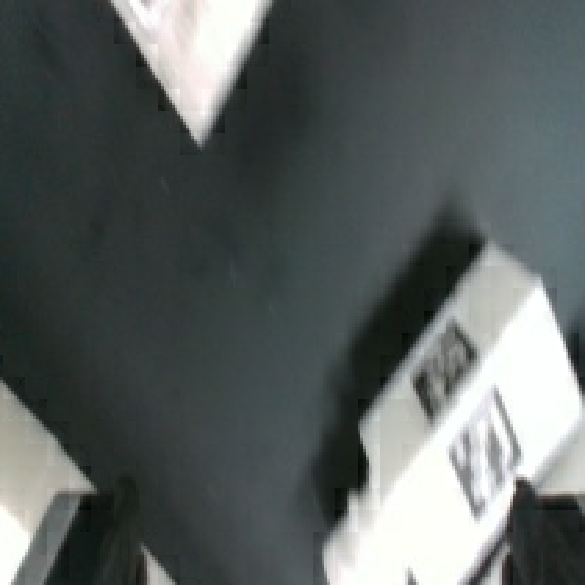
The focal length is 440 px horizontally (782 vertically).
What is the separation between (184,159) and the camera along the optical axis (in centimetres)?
16.4

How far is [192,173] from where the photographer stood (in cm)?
16.5

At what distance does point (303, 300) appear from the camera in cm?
18.0

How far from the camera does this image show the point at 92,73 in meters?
0.15

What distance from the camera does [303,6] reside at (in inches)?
6.31

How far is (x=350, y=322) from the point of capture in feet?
0.60

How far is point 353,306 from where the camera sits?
18.3cm

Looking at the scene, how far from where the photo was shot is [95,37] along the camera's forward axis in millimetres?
153

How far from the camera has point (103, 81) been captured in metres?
0.16
